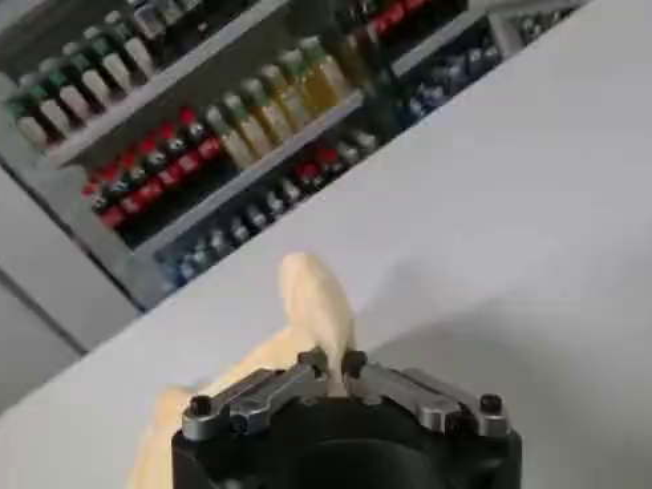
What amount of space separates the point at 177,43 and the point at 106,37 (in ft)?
0.616

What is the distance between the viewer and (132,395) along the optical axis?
45.9cm

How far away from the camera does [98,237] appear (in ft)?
4.155

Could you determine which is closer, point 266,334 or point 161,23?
point 266,334

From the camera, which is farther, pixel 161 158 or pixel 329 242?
pixel 161 158

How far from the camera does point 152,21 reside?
1181 mm

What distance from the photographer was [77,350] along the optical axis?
195.7 centimetres

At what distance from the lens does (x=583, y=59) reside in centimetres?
51.6

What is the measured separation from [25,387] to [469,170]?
2271mm

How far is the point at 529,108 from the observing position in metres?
0.490

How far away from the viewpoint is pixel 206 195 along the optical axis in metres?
1.329

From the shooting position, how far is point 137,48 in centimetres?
118.7

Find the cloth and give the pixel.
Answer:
[318,312]

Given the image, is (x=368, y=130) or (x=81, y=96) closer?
(x=81, y=96)

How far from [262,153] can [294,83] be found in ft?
0.756

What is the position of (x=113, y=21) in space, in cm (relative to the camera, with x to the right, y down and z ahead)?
(-58.2, -60.8, 117.0)

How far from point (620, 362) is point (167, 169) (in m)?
1.252

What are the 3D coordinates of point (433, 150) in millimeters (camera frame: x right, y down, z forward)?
(129, -113, 539)
